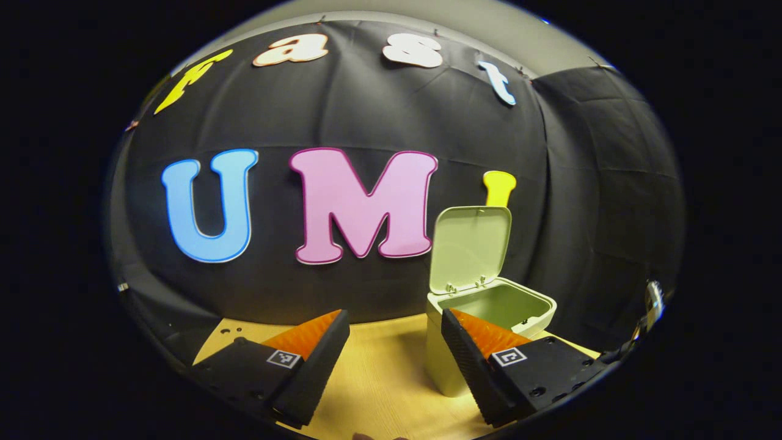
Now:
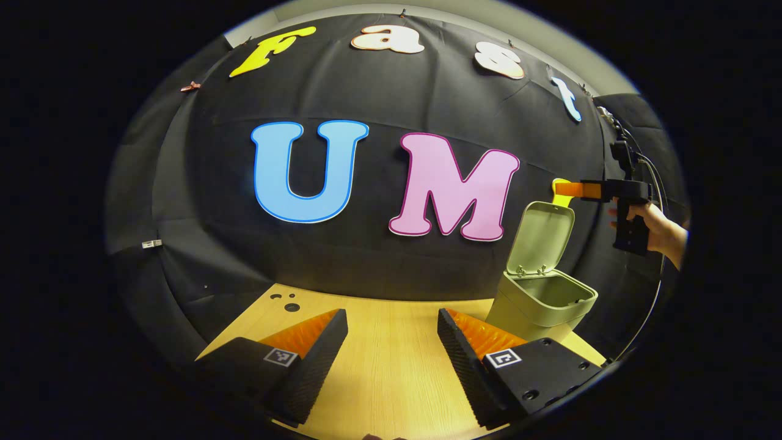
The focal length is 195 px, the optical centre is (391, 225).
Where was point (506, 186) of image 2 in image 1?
[423, 192]
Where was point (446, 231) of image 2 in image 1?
[361, 253]
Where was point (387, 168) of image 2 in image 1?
[284, 194]
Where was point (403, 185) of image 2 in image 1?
[301, 211]
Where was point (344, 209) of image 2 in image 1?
[249, 244]
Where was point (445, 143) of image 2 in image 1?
[341, 156]
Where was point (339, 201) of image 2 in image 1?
[242, 237]
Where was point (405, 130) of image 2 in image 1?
[296, 148]
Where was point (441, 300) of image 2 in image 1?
[383, 322]
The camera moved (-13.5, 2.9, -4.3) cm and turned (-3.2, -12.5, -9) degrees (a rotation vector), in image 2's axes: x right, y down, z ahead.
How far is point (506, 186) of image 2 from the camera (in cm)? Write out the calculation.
Same point in image 1: (423, 192)
Lens distortion: too large to triangulate
Depth by eye ≈ 50.8 cm
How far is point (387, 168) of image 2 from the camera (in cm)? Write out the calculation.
Same point in image 1: (284, 194)
Lens distortion: too large to triangulate
Depth by eye ≈ 47.4 cm
